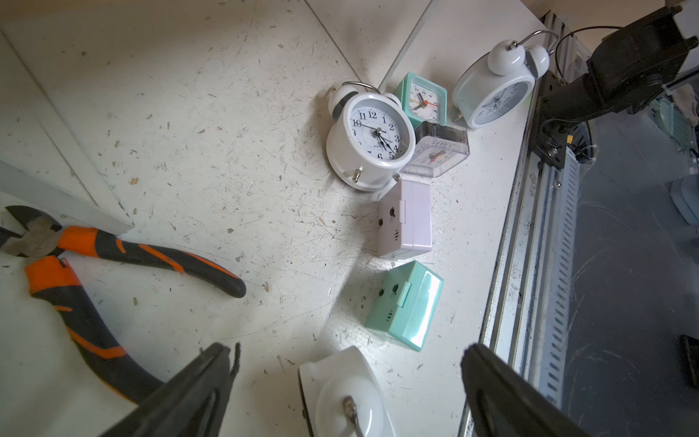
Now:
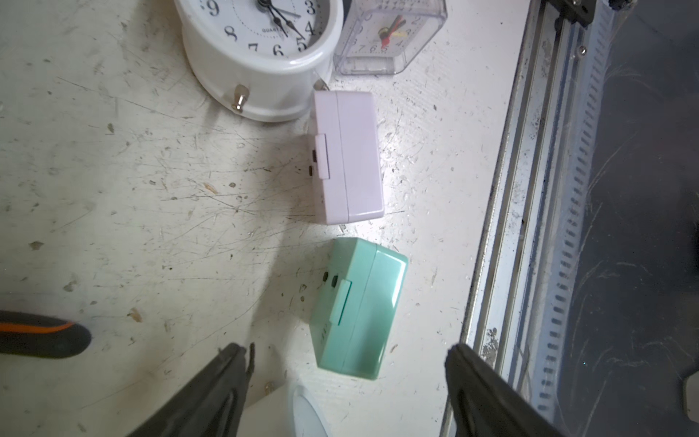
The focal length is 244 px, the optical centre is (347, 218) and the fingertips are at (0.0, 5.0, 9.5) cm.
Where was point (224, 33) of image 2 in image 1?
[359, 144]
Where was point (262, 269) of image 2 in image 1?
[341, 278]
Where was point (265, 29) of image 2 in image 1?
[375, 145]
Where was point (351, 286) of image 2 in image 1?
[410, 286]
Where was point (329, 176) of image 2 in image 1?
[405, 221]
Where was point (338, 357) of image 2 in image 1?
[400, 328]
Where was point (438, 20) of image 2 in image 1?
[464, 155]
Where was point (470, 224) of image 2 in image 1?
[480, 285]
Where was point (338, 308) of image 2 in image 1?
[402, 297]
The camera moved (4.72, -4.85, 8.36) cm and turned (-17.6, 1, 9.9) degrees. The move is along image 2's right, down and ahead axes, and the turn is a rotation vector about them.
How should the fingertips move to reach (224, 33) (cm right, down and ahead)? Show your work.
In image 1: (359, 144)
Lens distortion: small
With the camera's turn undone = (359, 144) rotated by (17.6, -1, -9.9) degrees = (334, 50)
Disparity in x = 334 - 224 = 110 px
Pixels from centre = 334 - 347 = -13 px
Depth = (focal length * move right - pixels from centre * move ahead) / disparity = (244 * 4.72 - (-13) * 8.36) / 110 = (1151.68 - (-108.68)) / 110 = 1260.36 / 110 = 11.5 cm
Right of the camera ≈ -5.8 cm
Down from the camera ≈ -8.2 cm
Offset = (right, down, depth) - fingertips = (-5.8, -8.2, 11.5) - (0.0, 5.0, 9.5) = (-5.8, -13.2, 2.0) cm
Between the fingers? no
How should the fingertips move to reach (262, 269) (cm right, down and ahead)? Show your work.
In image 1: (341, 278)
Lens distortion: small
With the camera's turn undone = (341, 278) rotated by (17.6, -1, -9.9) degrees = (341, 203)
Disparity in x = 341 - 262 = 79 px
Pixels from centre = 341 - 347 = -6 px
Depth = (focal length * move right - pixels from centre * move ahead) / disparity = (244 * 4.72 - (-6) * 8.36) / 79 = (1151.68 - (-50.16)) / 79 = 1201.84 / 79 = 15.2 cm
Right of the camera ≈ -5.3 cm
Down from the camera ≈ 3.0 cm
Offset = (right, down, depth) - fingertips = (-5.3, 3.0, 15.2) - (0.0, 5.0, 9.5) = (-5.3, -2.0, 5.7) cm
Between the fingers? no
